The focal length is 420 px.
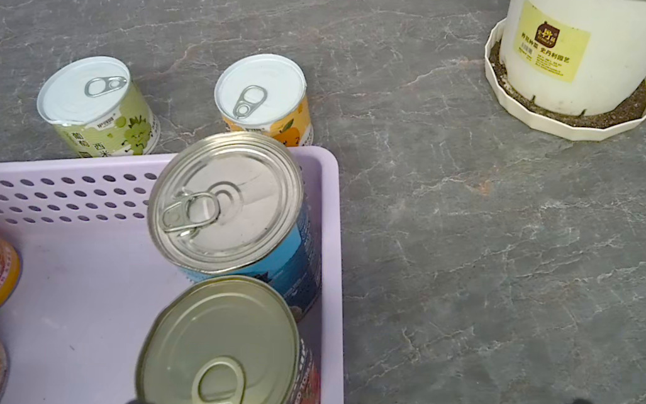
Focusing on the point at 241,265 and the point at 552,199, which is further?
the point at 552,199

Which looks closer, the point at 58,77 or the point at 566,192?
the point at 566,192

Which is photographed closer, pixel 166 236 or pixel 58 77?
pixel 166 236

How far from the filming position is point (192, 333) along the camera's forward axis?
0.207 metres

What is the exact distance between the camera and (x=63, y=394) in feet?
1.002

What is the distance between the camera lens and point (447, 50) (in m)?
0.445

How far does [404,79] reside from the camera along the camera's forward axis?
42.9cm

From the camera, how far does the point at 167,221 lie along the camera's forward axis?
0.236 metres

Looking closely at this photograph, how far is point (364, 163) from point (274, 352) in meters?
0.214

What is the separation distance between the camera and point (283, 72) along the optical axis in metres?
0.363

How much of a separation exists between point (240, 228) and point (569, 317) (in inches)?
9.43

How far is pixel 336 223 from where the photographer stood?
25.8 centimetres

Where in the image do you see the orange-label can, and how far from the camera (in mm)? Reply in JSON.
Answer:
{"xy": [263, 100], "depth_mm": 346}

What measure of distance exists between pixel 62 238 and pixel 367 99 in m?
0.291

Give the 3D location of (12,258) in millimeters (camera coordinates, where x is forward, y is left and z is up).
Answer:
(346, 237, -40)

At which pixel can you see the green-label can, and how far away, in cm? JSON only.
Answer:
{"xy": [97, 106], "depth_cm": 35.9}

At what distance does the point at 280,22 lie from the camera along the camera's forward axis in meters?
0.491

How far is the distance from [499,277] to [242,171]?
8.10 inches

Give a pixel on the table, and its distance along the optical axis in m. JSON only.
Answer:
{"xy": [531, 277], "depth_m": 0.312}

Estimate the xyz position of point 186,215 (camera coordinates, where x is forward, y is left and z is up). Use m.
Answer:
(0.237, 0.073, -0.006)

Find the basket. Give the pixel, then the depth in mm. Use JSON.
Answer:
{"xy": [60, 196], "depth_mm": 326}
